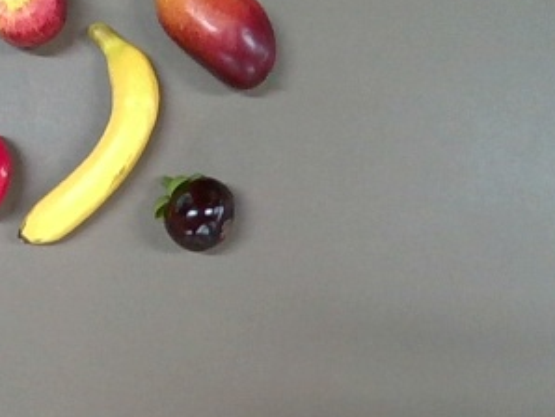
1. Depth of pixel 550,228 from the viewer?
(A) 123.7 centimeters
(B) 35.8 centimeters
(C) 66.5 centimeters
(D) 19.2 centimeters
(C)
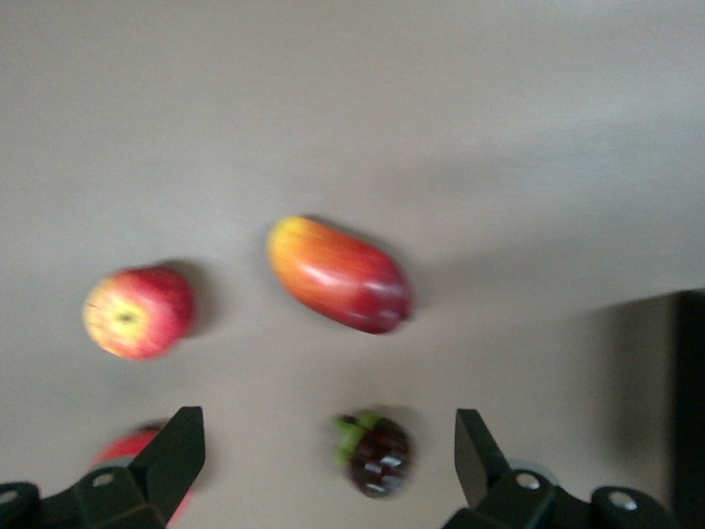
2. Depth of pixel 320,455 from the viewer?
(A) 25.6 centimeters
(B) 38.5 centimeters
(B)
